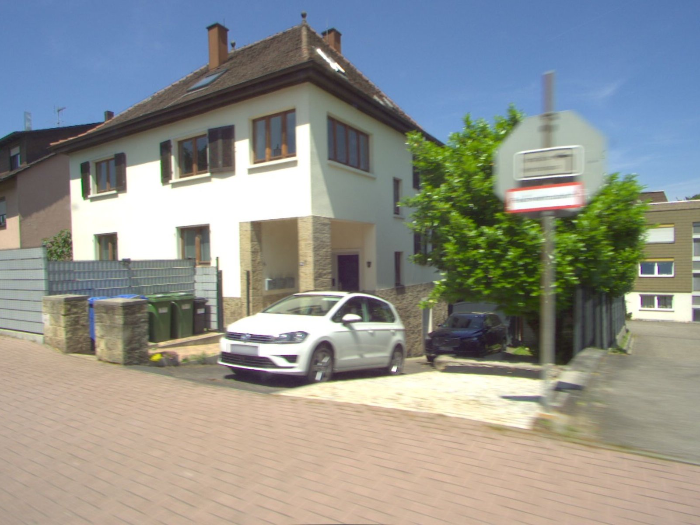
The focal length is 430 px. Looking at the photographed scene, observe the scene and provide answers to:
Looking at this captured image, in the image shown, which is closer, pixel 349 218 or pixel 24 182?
pixel 349 218

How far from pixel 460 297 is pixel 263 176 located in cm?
626

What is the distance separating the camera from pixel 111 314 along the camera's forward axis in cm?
680

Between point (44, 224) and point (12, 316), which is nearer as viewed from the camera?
point (12, 316)

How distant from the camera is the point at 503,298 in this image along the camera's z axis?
29.1 feet

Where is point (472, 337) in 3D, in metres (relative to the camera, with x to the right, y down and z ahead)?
(4.02, 2.38, 14.14)

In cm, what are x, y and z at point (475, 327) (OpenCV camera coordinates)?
(451, 223, 1550)

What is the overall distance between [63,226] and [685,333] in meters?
40.3

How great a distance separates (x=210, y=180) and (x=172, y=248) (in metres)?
2.71

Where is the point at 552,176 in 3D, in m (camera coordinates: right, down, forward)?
(1.77, -0.72, 3.81)

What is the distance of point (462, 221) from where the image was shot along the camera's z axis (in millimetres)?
8565

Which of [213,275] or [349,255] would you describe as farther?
[349,255]

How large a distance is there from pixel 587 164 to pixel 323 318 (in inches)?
166

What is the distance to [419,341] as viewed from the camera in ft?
55.8

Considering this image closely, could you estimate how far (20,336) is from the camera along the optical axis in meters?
8.51

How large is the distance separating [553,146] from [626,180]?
8272mm

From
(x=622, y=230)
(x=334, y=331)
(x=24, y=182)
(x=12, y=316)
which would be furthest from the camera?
(x=24, y=182)

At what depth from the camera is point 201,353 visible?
30.1 feet

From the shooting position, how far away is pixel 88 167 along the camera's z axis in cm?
1651

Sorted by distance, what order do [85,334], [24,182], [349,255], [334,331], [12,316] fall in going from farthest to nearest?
[24,182] → [349,255] → [12,316] → [85,334] → [334,331]

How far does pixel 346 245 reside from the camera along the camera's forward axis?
14.8 metres

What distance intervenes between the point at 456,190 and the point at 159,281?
759 cm

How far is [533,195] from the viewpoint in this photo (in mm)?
3927
